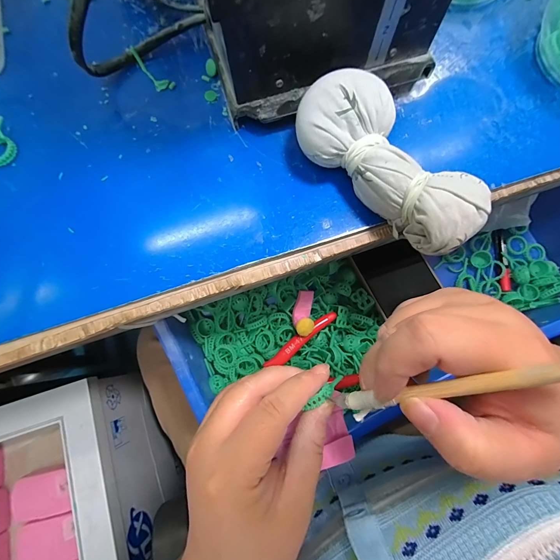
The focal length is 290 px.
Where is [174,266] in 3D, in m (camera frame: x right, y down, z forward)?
(-0.073, -0.009, 0.203)

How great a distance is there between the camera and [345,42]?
0.191 meters

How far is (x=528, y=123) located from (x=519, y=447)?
236mm

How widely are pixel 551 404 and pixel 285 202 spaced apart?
17.5 cm

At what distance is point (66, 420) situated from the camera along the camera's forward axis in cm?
32.6

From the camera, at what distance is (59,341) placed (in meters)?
0.196

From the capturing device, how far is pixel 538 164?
212mm

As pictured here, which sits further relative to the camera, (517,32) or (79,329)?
(517,32)

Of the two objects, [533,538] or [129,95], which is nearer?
[533,538]

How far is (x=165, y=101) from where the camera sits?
0.233m

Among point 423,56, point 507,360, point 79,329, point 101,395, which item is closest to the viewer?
point 507,360

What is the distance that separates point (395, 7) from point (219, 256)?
19.1 cm

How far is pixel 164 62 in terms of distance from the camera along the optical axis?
0.242 metres

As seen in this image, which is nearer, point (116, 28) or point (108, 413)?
point (116, 28)

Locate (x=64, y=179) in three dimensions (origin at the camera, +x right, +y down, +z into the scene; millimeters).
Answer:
(-161, -75, 219)

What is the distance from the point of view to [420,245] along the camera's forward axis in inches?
7.35

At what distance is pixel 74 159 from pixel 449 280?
38.8cm

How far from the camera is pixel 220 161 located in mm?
220

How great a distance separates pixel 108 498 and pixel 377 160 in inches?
16.41

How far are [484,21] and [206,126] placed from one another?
24.6 cm

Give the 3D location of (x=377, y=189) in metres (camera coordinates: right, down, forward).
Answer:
(0.061, -0.056, 0.181)

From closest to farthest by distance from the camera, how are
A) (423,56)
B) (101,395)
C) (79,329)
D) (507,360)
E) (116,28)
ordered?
(507,360) → (79,329) → (423,56) → (116,28) → (101,395)

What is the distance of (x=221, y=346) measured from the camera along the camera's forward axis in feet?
1.000
